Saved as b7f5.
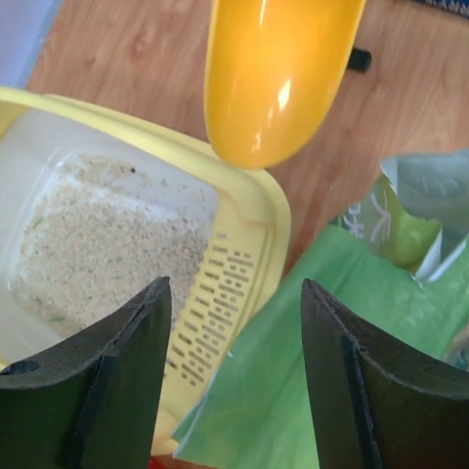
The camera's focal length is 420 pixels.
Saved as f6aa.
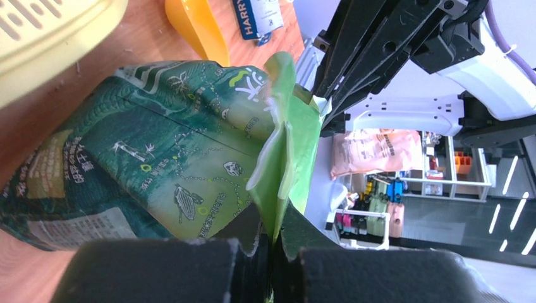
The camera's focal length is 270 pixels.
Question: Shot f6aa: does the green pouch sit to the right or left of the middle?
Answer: left

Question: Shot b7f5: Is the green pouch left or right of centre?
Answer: right

